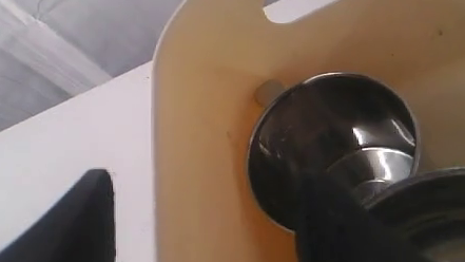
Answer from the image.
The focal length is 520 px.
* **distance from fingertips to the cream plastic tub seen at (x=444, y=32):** 22.6 cm
